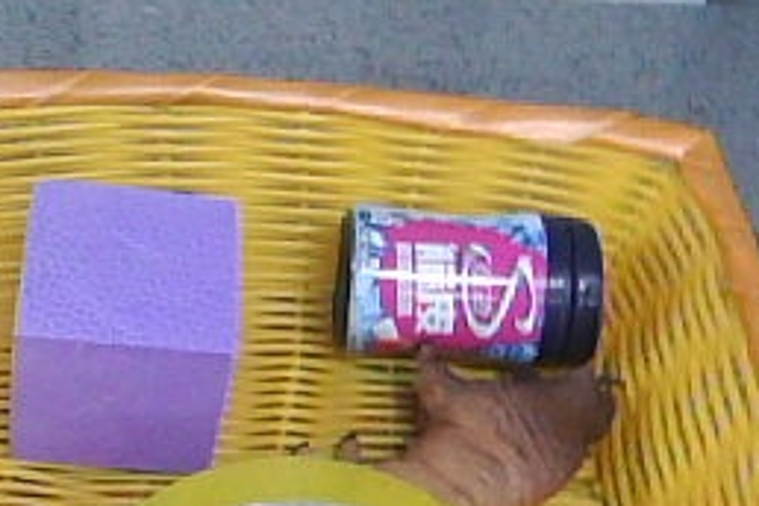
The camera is thirteen inches above the table.
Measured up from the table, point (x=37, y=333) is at three inches.
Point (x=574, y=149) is two inches above the table.
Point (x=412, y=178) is two inches above the table.
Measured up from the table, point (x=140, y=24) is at zero inches.
